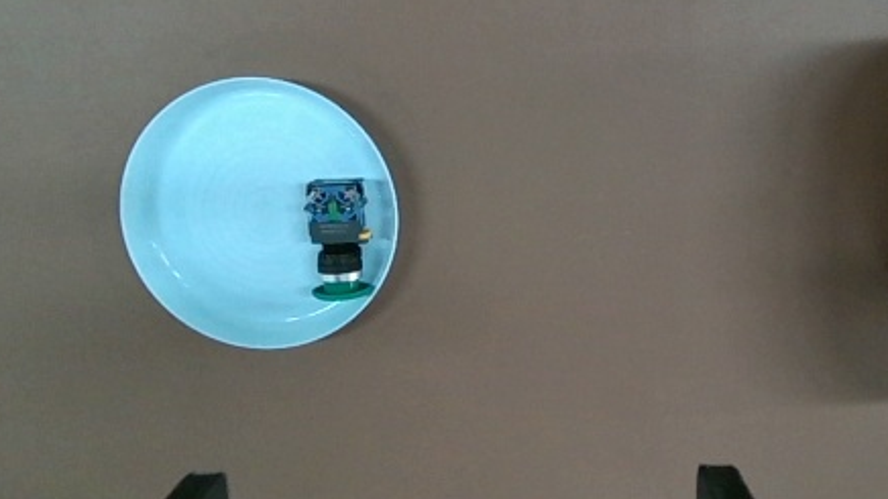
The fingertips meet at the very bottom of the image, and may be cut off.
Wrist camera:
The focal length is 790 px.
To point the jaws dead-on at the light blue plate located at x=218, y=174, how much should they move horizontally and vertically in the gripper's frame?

Left: 19.1 centimeters / up: 3.6 centimeters.

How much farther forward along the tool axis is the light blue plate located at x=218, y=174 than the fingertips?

~36.8 centimeters.

